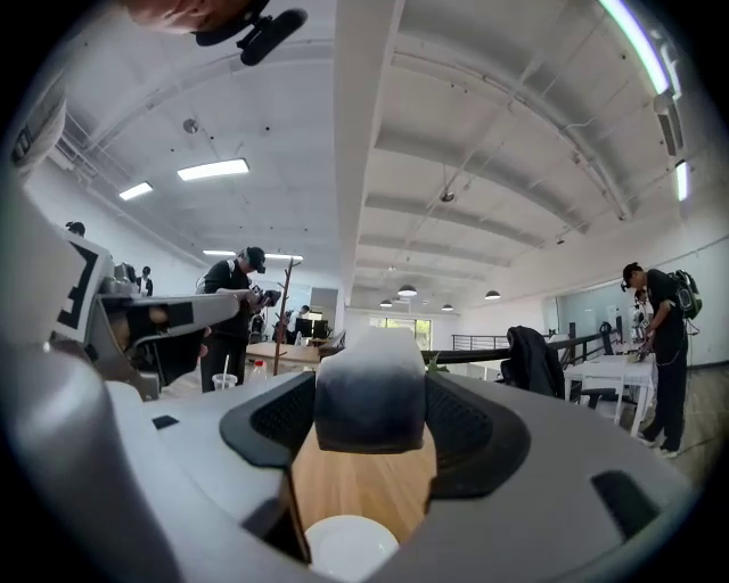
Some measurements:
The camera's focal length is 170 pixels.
pixel column 287, row 222 further from lens than pixel column 435, row 256

No

Along the viewing direction, how far away is pixel column 319, row 245?

About 546 centimeters

Camera distance of pixel column 260, row 211?

About 365 centimeters

How far from pixel column 287, row 222 is pixel column 260, row 211?

About 75 centimeters

what depth is pixel column 252, row 203 at

About 332 centimeters

Depth-wise, which is further back, pixel column 360, row 257 or pixel column 314, row 329?

Pixel column 360, row 257

